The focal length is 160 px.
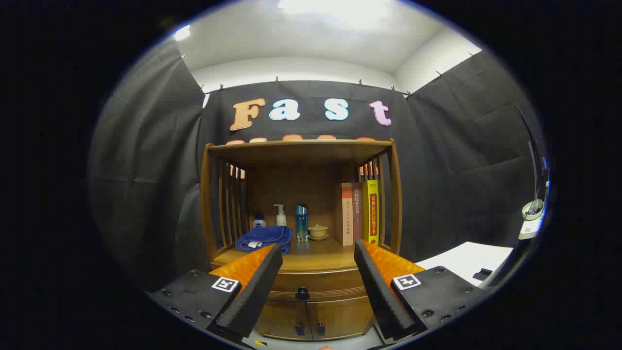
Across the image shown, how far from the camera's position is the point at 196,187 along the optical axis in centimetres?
102.3

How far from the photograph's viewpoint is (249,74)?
150.5 centimetres

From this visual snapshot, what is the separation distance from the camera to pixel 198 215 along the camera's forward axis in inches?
38.28

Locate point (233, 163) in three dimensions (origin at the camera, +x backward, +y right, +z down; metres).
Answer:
(-0.613, -0.349, -0.088)

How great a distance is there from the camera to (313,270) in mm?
386

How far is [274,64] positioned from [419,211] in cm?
272.2

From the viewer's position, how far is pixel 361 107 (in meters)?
1.421

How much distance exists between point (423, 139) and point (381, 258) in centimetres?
181.1

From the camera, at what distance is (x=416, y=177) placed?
4.153ft

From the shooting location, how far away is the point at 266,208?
0.775 m

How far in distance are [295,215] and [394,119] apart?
148.9 centimetres

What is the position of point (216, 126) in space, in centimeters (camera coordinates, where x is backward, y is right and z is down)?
(-123.1, -94.8, -60.1)

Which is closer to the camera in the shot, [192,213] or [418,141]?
[192,213]

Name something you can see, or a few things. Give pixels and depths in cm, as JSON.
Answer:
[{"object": "round dark knob", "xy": [302, 293], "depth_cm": 33.3}, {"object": "brown wooden cabinet", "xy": [311, 260], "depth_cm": 45.2}, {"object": "folded blue towel", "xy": [265, 239], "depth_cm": 52.9}]

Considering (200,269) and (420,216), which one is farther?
(420,216)

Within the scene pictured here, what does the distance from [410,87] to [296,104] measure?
1778 mm

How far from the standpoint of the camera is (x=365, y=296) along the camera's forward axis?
33.7 centimetres

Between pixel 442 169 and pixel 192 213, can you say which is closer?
pixel 192 213
